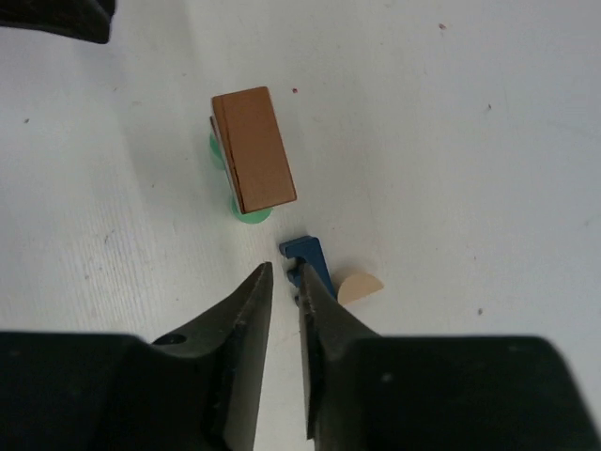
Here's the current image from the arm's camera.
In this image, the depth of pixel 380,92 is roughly 34.1 cm.
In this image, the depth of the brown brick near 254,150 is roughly 18.4 cm.
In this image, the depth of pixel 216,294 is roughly 31.7 cm.
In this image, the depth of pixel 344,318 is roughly 9.1 cm.
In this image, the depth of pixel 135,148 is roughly 29.7 cm.
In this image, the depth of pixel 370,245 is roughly 34.6 cm.
